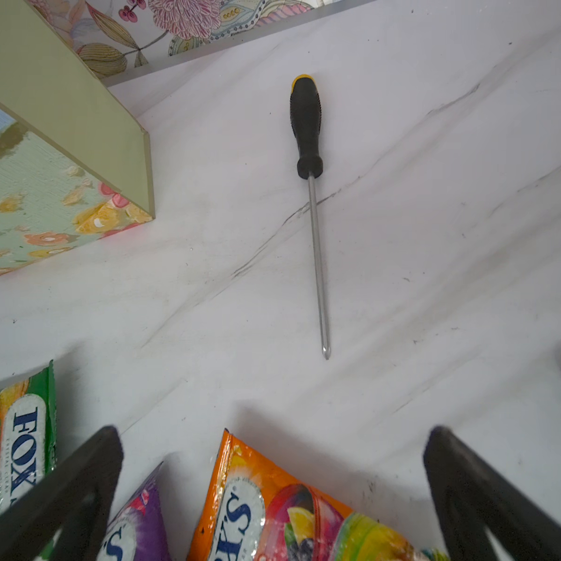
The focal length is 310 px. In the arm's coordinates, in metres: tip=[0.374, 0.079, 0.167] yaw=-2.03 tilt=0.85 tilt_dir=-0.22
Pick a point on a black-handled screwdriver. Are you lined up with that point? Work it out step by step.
Black-handled screwdriver: at (305, 96)
Going straight down, the gripper lands at: (319, 410)
Error right in the picture ≈ 0.006 m, after correcting for the viewing angle (in raw pixels, the point is left of the landing spot)
Error up in the picture ≈ 0.253 m
Picture right, in the arm's axes = (cos(yaw), sin(yaw)) = (cos(-2.03), sin(-2.03)) = (-0.443, -0.896)
Picture up, in the arm's axes = (-sin(yaw), cos(yaw)) = (0.896, -0.443)
Move = error right × picture right + error up × picture up = 0.006 × (-0.443, -0.896) + 0.253 × (0.896, -0.443) = (0.224, -0.117) m
New position = tip + move = (0.374, 0.079) + (0.224, -0.117) = (0.598, -0.038) m
Distance to move = √(0.224² + (-0.117)²) = 0.253 m
Lined up (within 0.02 m)? 0.253 ≥ 0.02, so no
